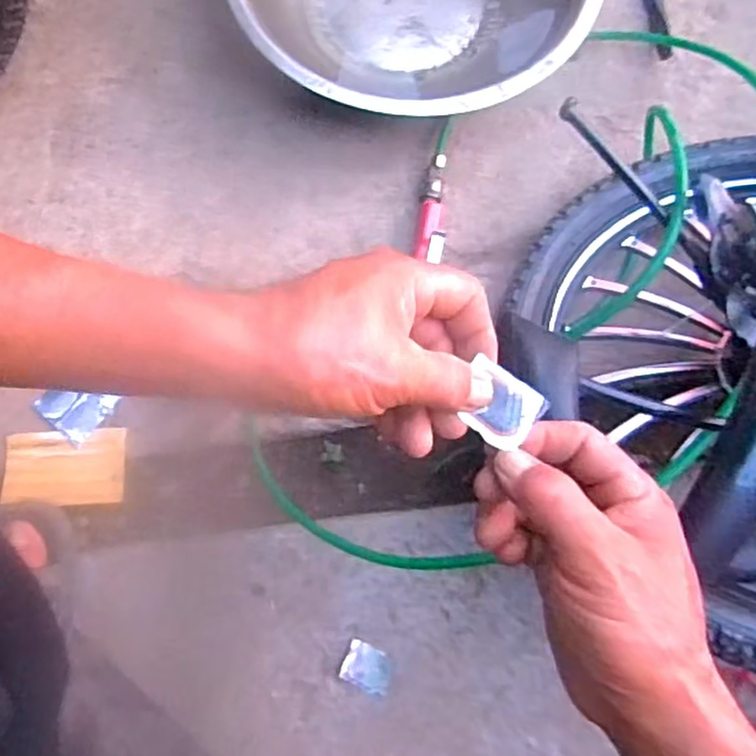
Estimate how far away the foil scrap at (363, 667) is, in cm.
55.0
